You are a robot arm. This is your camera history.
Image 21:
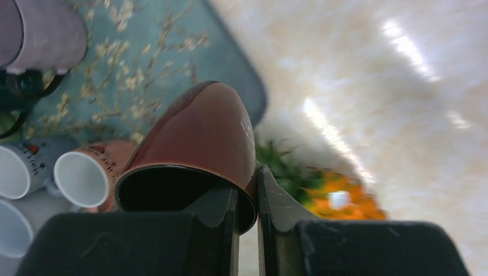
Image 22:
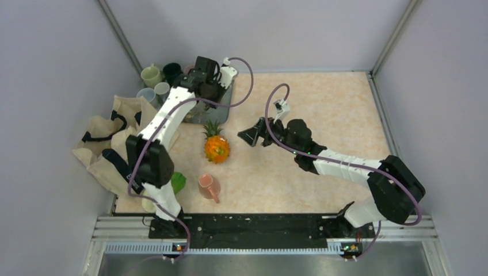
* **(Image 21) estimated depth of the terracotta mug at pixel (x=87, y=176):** 0.28 m.
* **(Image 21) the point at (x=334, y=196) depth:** 0.25 m.
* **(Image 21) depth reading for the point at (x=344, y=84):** 0.29 m.
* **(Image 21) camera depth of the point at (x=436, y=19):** 0.26 m.
